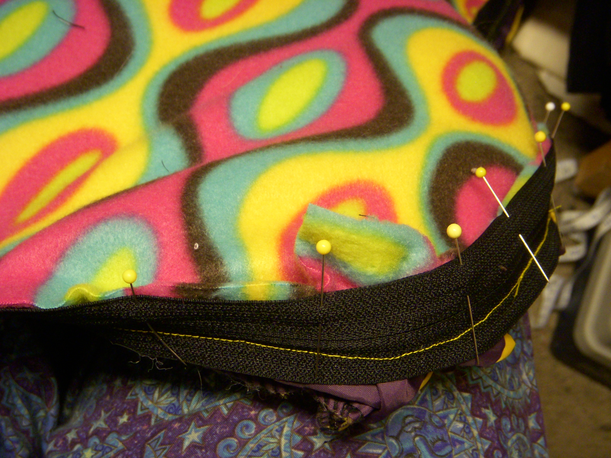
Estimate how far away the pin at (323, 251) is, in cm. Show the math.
Endpoints: (319, 241), (317, 375)
Real size ≈ 4.2 cm
Size in the image = √((319 − 317)² + (375 − 241)²) = 134 px
Focal length ≈ 1160 px
Distance from the camera = focal length × real size / size in the image = 1160 × 4.2 / 134 = 36.4 cm
